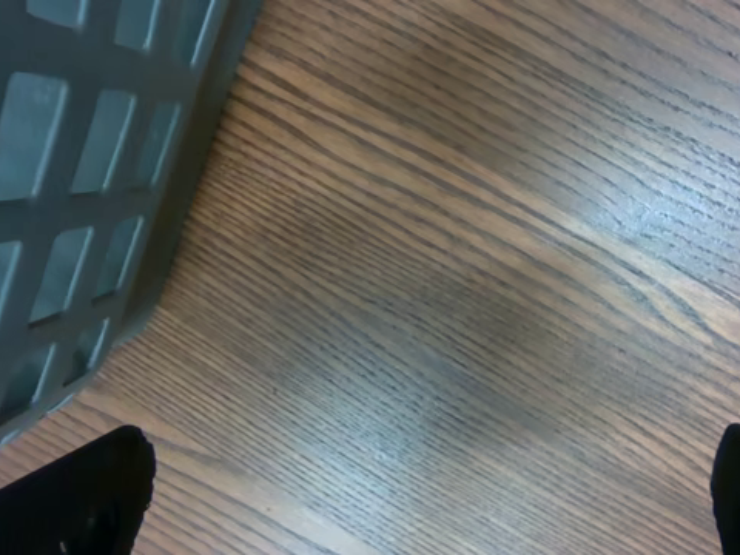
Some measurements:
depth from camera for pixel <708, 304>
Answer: 16.5cm
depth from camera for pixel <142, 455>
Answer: 9.5cm
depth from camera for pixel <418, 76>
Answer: 17.8cm
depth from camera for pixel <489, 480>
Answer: 19.7cm
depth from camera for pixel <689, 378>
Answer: 17.1cm
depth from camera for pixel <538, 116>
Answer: 17.0cm
